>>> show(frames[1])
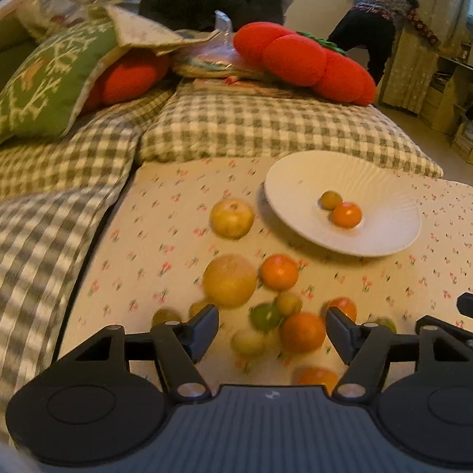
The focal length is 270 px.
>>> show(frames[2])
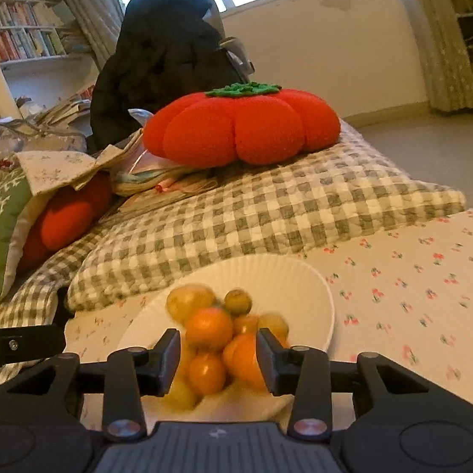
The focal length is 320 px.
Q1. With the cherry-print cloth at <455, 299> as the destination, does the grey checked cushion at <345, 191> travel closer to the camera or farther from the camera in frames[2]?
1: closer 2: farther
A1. 1

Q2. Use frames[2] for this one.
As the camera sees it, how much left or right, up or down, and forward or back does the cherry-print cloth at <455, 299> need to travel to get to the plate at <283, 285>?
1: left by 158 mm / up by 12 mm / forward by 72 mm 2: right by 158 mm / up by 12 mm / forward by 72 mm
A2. 1

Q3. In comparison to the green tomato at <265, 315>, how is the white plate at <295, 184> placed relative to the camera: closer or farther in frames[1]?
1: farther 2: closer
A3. 1

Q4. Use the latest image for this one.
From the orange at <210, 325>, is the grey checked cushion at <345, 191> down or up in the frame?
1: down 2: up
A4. 2

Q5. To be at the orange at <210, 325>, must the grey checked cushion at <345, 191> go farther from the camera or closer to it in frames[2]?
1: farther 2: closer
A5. 2

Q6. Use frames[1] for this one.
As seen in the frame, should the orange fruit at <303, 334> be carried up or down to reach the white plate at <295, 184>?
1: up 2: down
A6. 1

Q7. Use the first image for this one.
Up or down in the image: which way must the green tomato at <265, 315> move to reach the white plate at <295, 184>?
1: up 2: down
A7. 1

